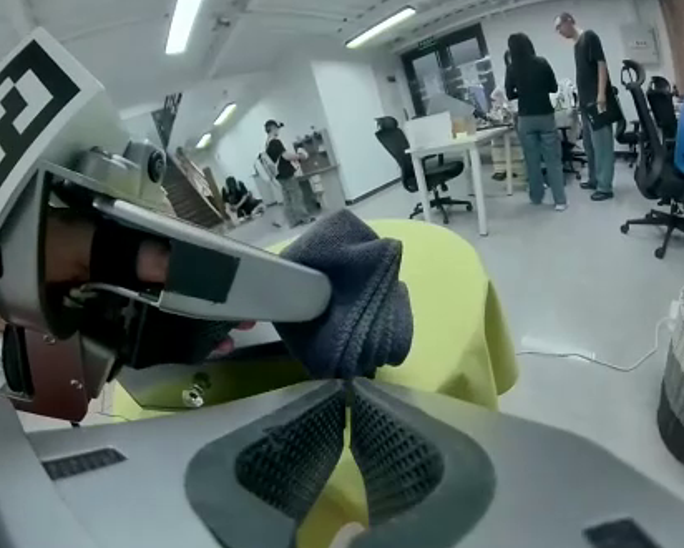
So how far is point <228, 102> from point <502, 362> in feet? 19.9 ft
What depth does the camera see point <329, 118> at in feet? 11.7 ft
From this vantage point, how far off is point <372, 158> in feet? 14.1 ft
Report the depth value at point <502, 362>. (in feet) 1.1 ft
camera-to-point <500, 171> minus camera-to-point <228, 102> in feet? -3.9 ft
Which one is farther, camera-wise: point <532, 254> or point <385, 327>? Point <532, 254>
